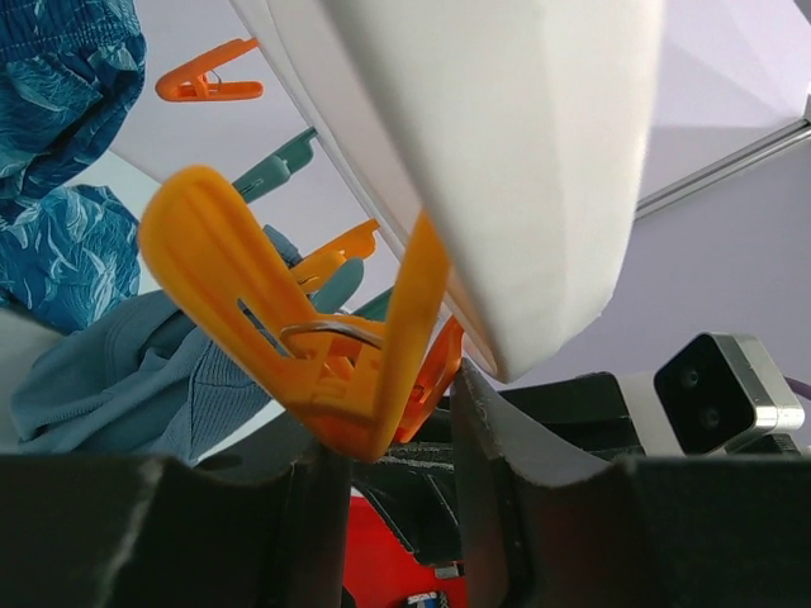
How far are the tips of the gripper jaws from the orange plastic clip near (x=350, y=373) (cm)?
6.1 cm

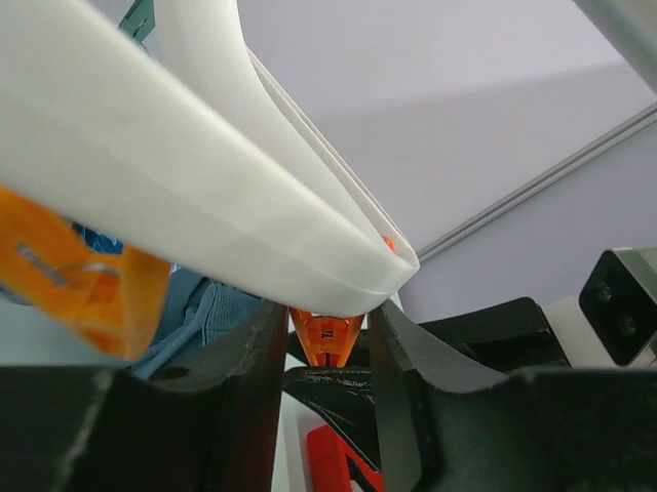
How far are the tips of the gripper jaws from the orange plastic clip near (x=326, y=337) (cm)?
2.2 cm

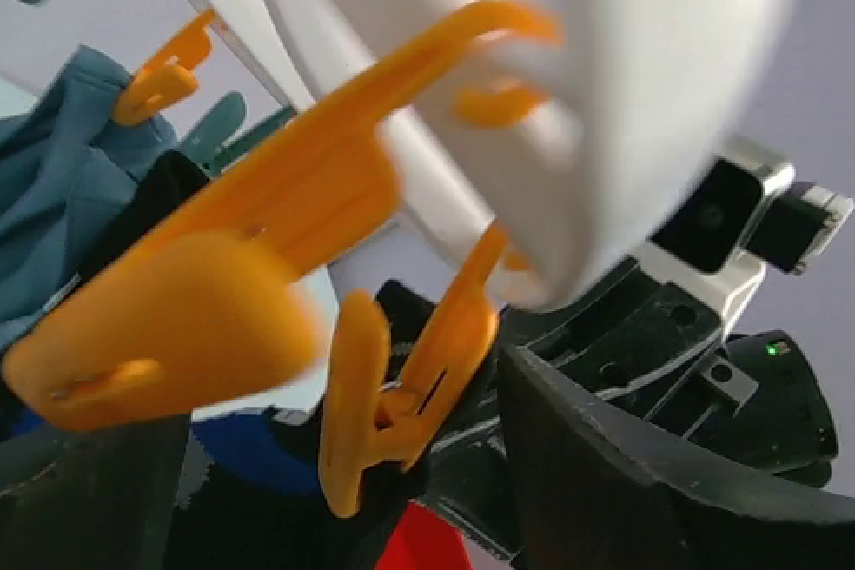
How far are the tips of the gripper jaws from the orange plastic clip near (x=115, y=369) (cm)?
6.4 cm

